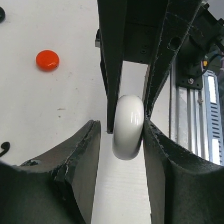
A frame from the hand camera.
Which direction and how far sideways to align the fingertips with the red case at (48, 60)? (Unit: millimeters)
161 left

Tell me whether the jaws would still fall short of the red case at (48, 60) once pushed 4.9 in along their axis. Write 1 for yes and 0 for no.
1

